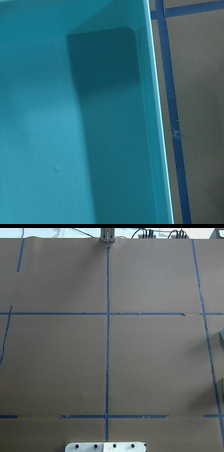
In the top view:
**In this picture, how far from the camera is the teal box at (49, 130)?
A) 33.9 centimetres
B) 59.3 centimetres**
A

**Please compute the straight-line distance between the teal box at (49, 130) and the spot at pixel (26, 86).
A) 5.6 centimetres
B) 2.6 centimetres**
A

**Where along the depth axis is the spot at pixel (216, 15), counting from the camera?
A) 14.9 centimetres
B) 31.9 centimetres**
B

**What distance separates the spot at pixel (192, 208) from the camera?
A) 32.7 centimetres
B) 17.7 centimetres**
A

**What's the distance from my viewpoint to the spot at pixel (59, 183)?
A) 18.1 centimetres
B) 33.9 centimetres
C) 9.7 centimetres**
B

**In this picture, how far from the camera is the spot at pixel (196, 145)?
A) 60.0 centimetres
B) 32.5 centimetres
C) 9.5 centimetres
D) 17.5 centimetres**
B

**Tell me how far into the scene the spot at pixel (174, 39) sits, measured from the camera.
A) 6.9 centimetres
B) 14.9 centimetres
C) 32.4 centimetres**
C

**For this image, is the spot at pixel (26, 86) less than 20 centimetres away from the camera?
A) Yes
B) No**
B

